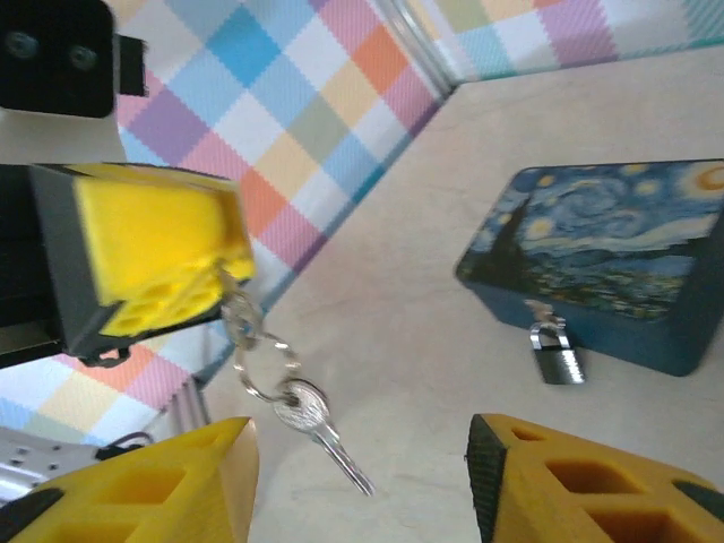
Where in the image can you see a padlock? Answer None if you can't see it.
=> column 558, row 360
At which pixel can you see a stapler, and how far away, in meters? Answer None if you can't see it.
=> None
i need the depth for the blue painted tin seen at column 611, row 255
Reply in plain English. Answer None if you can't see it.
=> That's 0.295 m.
